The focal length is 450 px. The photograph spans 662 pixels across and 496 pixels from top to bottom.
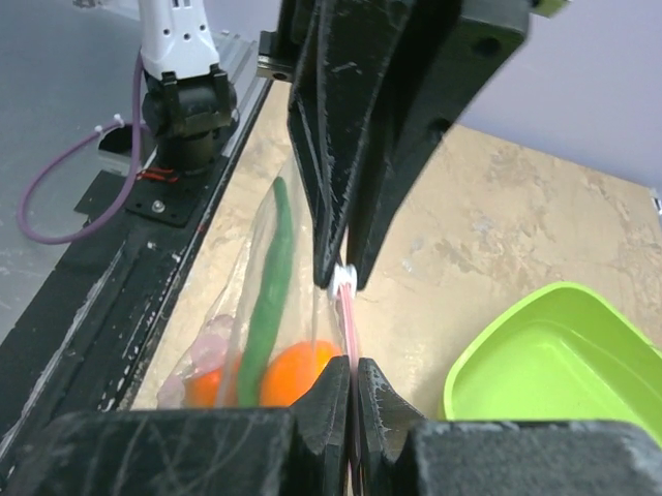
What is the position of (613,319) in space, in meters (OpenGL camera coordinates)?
(0.334, -0.085, -0.503)

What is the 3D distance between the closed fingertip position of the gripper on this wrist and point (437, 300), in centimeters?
43.2

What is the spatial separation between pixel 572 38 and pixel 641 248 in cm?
35.2

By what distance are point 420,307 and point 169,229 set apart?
311mm

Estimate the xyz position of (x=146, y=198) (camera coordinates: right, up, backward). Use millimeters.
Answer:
(-214, 57, -538)

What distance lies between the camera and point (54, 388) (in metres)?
0.413

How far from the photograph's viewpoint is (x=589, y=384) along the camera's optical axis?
1.733ft

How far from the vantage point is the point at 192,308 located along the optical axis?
19.17 inches

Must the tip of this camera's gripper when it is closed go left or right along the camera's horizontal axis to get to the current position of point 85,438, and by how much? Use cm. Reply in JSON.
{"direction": "left", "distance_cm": 2.6}

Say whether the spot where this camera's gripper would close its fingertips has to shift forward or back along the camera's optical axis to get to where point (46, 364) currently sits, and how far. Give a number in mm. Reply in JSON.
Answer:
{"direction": "forward", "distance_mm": 274}

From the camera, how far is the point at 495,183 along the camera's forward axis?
0.707 meters

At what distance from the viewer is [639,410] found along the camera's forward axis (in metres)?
0.510

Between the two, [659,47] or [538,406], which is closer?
[538,406]

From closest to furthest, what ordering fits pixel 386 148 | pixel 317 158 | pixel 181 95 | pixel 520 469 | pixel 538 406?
1. pixel 520 469
2. pixel 386 148
3. pixel 317 158
4. pixel 181 95
5. pixel 538 406

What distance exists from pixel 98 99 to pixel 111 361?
1.196 ft

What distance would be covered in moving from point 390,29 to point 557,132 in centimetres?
77.4

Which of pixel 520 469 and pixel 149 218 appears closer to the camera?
pixel 520 469

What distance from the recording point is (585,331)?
1.748 feet

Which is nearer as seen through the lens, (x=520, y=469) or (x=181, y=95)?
(x=520, y=469)

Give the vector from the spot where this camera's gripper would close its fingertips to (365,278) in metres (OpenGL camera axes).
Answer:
(0.007, 0.025, -0.041)

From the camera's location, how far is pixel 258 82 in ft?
2.325

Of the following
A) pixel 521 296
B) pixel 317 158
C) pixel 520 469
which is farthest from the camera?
pixel 521 296

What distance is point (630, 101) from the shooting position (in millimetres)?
698

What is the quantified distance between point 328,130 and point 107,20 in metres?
0.724

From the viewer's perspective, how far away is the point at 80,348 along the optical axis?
1.433 ft

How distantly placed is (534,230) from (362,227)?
57.5 centimetres

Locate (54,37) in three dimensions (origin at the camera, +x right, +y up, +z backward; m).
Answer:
(-0.390, 0.298, -0.660)
